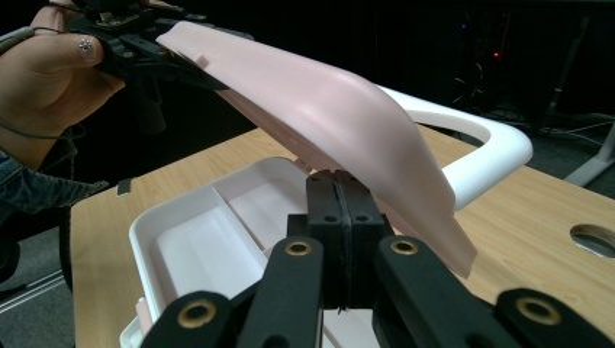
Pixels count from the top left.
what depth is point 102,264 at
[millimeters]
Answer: 410 mm
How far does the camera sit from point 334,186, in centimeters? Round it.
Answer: 11 cm
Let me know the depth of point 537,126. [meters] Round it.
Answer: 1.73 m
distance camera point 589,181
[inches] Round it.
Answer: 52 in
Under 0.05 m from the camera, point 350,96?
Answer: no
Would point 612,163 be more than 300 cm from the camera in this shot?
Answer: no
